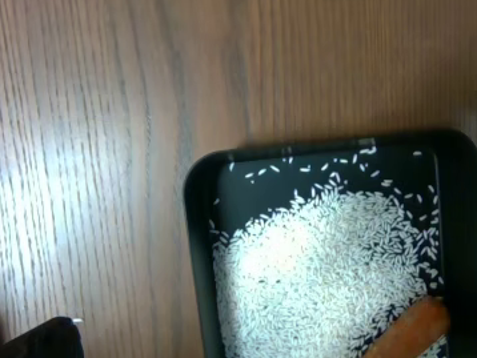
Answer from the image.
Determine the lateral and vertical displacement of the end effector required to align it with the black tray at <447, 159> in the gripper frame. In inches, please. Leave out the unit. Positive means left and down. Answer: -4.5, 1.7
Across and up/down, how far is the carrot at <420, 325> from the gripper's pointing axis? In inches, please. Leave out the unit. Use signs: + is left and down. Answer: -3.7, 5.7
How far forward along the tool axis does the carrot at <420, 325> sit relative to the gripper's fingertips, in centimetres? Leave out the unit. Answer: 15.5
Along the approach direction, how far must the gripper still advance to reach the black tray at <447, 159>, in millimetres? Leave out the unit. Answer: 210
